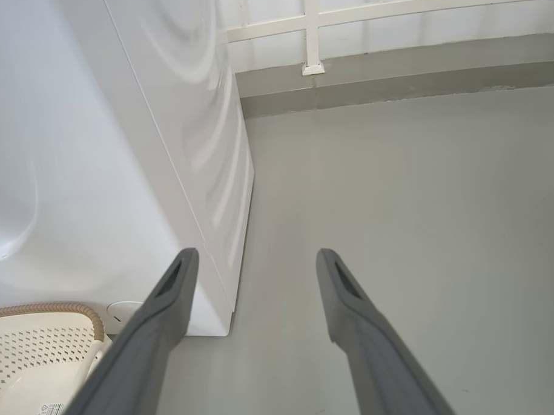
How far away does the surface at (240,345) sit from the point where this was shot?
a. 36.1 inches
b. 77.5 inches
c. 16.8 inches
c.
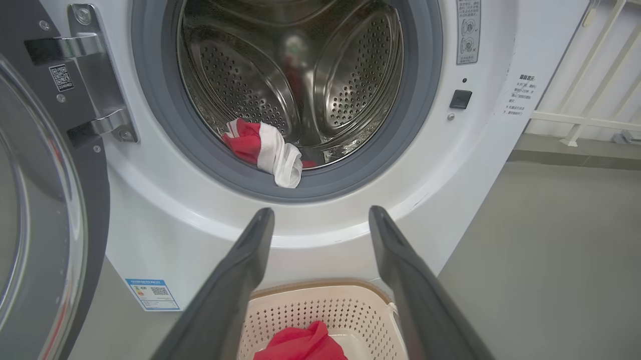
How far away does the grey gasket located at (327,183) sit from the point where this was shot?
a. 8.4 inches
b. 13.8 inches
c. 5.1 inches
b.
